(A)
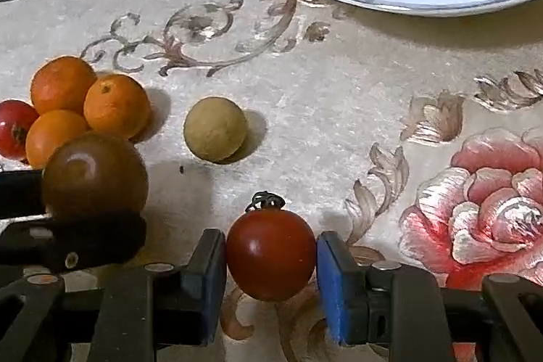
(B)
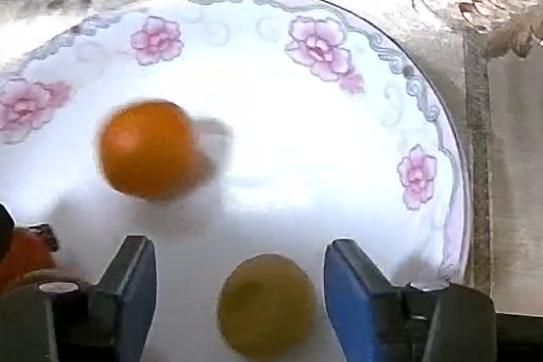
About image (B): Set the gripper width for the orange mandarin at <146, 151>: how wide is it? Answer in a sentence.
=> That'd be about 3.3 cm.
